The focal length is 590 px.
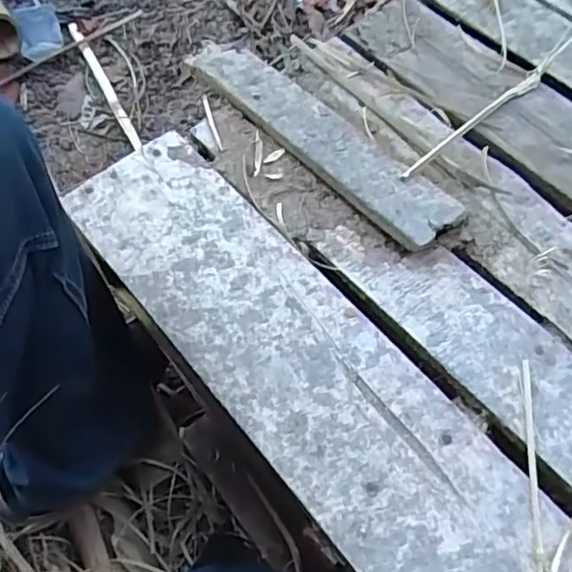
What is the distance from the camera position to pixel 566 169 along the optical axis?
0.496 metres

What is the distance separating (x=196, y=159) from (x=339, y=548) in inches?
12.94

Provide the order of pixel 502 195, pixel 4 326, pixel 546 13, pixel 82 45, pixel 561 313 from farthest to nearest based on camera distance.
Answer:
pixel 82 45, pixel 546 13, pixel 502 195, pixel 561 313, pixel 4 326

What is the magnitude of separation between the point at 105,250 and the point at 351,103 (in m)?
0.254

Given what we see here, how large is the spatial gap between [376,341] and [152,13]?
3.049 feet

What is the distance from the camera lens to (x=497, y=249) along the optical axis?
458mm

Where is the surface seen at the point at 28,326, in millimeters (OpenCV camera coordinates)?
(-160, 25, 368)

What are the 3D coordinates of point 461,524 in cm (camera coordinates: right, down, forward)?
(10.7, 14.5, 35.5)

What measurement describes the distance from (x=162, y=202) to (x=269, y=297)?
0.127 metres

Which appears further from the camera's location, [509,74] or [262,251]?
[509,74]

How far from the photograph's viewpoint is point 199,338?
425 mm

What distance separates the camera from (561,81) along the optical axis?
21.57 inches

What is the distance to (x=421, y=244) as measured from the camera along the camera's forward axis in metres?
0.442

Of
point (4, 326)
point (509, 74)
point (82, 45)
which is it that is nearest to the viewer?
point (4, 326)

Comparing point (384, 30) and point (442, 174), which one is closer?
point (442, 174)

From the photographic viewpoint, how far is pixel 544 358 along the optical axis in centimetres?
40.9

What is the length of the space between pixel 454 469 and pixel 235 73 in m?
0.394

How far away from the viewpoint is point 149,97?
39.91 inches

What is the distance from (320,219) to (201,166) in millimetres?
114

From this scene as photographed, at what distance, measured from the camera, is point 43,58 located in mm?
1021

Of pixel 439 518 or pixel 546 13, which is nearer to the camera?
pixel 439 518

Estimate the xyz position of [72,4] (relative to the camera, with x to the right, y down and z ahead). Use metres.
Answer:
(-0.399, -0.525, 1.113)

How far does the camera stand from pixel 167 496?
2.132 feet
